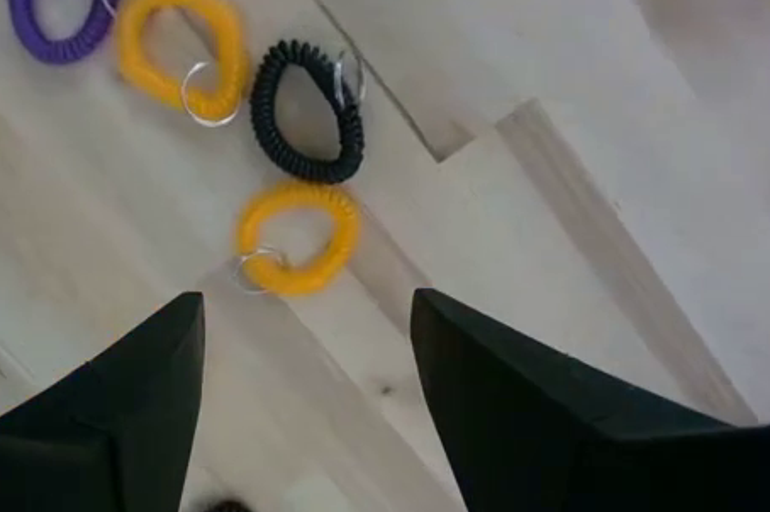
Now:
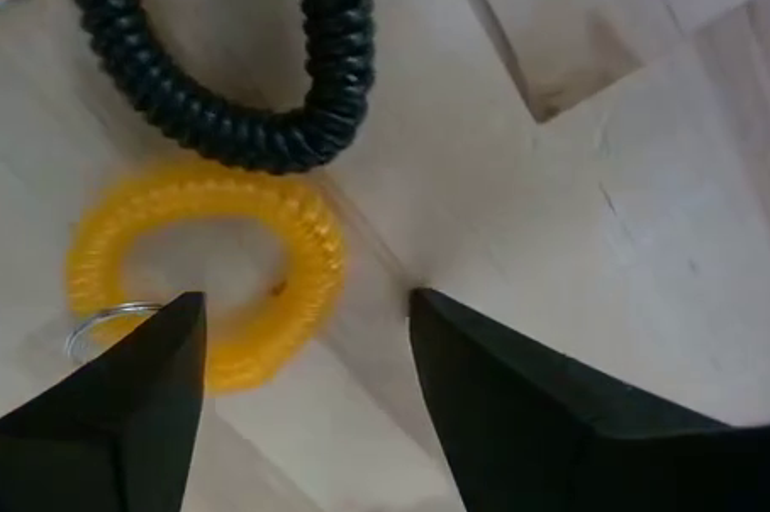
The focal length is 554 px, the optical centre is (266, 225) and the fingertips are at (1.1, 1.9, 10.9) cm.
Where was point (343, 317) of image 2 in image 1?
[359, 257]
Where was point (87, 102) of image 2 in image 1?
[251, 162]
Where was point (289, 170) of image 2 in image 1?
[333, 182]
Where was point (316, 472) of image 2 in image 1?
[350, 355]
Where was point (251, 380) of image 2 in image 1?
[315, 287]
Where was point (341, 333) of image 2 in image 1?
[358, 266]
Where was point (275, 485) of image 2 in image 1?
[327, 365]
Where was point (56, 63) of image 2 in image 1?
[239, 145]
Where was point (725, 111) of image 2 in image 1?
[515, 158]
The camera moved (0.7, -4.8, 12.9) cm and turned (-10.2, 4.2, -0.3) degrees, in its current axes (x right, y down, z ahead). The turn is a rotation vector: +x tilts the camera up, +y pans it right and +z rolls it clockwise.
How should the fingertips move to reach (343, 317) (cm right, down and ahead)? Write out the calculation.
Match in image 1: (359, 257)
Lens distortion: small
Corrected for the turn = (359, 257) rotated by (10.2, -4.2, 0.3) degrees = (318, 159)
Disparity in y = 159 - 317 = -158 px
Pixels from centre = 159 - 225 = -66 px
Depth = (focal length × move down - pixels from centre × move ahead) / disparity = (554 × (-4.8) - (-66) × 12.9) / (-158) = (-2659.2 - (-851.4)) / (-158) = -1807.8 / (-158) = 11.4 cm
Right of the camera = (x - centre x) × depth / focal length = (343 - 266) × 11.4 / 554 = 1.6 cm
Down from the camera = (y - centre y) × depth / focal length = (317 - 225) × 11.4 / 554 = 1.9 cm
Offset = (right, down, depth) - fingertips = (1.6, 1.9, 11.4) - (1.1, 1.9, 10.9) = (0.5, 0.0, 0.5) cm
Would the fingertips close on that exact spot? maybe
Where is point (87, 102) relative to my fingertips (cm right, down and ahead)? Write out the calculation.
Match in image 1: (251, 162)
Lens distortion: small
Corrected for the turn = (251, 162) rotated by (10.2, -4.2, 0.3) degrees = (209, 58)
Disparity in x = 209 - 87 = 122 px
Pixels from centre = 209 - 266 = -57 px
Depth = (focal length × move right - pixels from centre × move ahead) / disparity = (554 × 0.7 - (-57) × 12.9) / 122 = (387.8 - (-735.3)) / 122 = 1123.1 / 122 = 9.2 cm
Right of the camera = (x - centre x) × depth / focal length = (87 - 266) × 9.2 / 554 = -3.0 cm
Down from the camera = (y - centre y) × depth / focal length = (102 - 225) × 9.2 / 554 = -2.0 cm
Offset = (right, down, depth) - fingertips = (-3.0, -2.0, 9.2) - (1.1, 1.9, 10.9) = (-4.1, -3.9, -1.7) cm
Would the fingertips close on that exact spot? no
